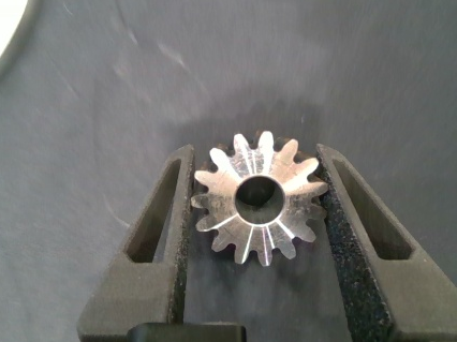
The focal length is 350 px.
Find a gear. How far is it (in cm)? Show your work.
Location: (267, 210)
Endpoints: (254, 250), (265, 132)
Span in the image = sqrt((265 - 254)**2 + (250 - 132)**2) = 119 px
Real span ~ 3.8 cm
Distance from the camera = focal length * real span / span in the image = 350 * 3.8 / 119 = 11.2 cm
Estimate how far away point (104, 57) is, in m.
0.133
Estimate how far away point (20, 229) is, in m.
0.146
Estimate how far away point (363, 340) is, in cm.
7.7
